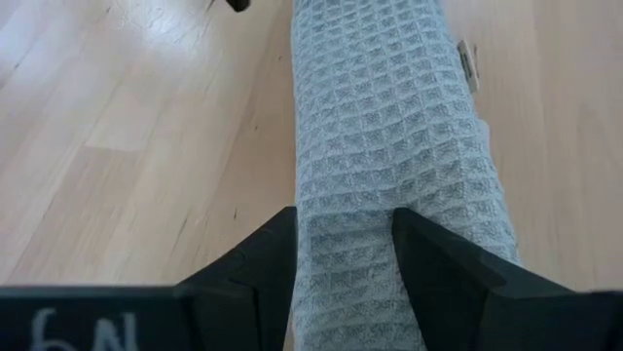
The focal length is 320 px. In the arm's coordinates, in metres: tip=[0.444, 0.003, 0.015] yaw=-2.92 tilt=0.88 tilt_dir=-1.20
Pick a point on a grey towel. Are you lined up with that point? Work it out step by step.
Grey towel: at (392, 147)
Where the gripper would land if it went straight down: (340, 231)
Offset right in the picture ≈ 0.021 m
Offset up in the picture ≈ 0.029 m
Picture right, in the arm's axes = (cos(yaw), sin(yaw)) = (cos(-2.92), sin(-2.92)) = (-0.976, -0.220)
Picture up, in the arm's axes = (-sin(yaw), cos(yaw)) = (0.220, -0.976)
Move = offset right · picture right + offset up · picture up = 0.021 · (-0.976, -0.220) + 0.029 · (0.220, -0.976) = (-0.014, -0.033) m
Goal = tip + move = (0.444, 0.003) + (-0.014, -0.033) = (0.430, -0.030) m
Distance to move = √((-0.014)² + (-0.033)²) = 0.036 m
Lined up (within 0.02 m)? 0.036 ≥ 0.02, so no
